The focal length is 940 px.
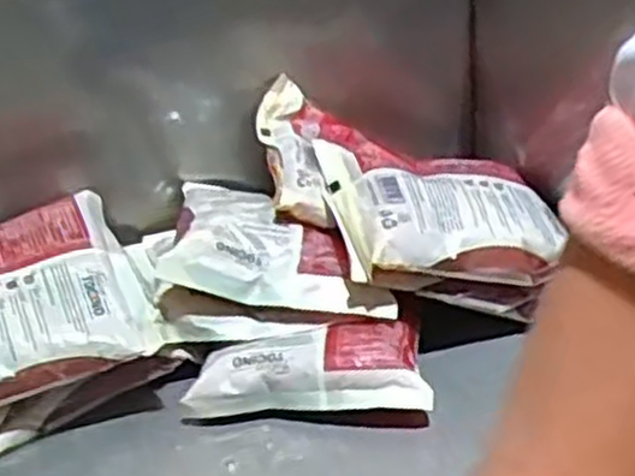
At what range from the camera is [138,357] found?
54.2 cm

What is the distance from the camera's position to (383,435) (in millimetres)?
539

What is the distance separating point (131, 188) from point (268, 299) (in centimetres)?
22.4

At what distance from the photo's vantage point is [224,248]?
0.580 meters

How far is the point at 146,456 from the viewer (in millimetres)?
538

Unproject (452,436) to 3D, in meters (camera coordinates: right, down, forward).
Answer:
(0.077, 0.114, 0.533)

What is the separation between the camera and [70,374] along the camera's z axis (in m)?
0.535

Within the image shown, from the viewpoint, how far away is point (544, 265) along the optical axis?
22.59 inches

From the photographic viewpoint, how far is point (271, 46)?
0.805 metres

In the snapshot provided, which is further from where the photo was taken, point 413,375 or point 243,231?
point 243,231

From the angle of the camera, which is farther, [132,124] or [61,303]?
[132,124]

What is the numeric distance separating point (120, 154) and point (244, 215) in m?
0.175

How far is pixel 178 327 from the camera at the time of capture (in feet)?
1.894

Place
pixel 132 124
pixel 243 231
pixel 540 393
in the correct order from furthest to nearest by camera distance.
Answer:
pixel 132 124, pixel 243 231, pixel 540 393

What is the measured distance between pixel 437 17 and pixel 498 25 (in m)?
0.066

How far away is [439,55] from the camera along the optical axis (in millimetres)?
741

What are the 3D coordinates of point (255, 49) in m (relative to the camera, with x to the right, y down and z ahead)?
(-0.053, -0.161, 0.803)

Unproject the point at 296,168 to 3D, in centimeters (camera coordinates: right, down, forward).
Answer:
(-1.4, -4.6, 62.7)

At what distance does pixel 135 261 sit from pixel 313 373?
0.661 feet

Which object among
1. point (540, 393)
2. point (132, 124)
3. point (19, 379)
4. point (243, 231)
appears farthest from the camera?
point (132, 124)

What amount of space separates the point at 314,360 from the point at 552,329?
0.238 m

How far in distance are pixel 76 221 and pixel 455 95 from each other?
1.144 feet

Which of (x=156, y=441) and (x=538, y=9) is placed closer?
(x=156, y=441)
